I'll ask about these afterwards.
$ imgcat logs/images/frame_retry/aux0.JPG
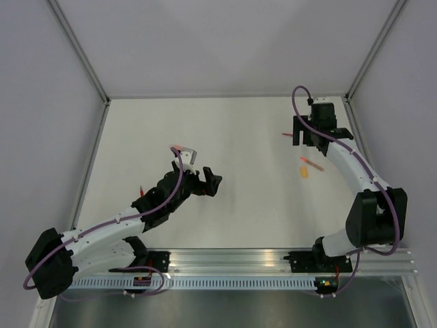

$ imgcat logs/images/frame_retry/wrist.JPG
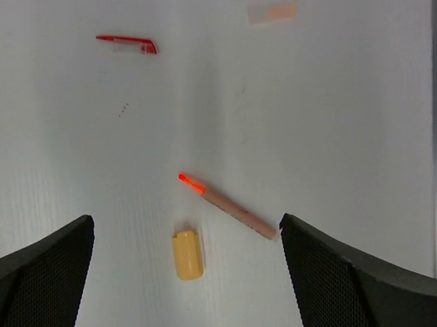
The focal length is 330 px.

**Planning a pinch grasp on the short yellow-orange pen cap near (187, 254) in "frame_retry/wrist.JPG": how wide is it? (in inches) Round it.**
1 in

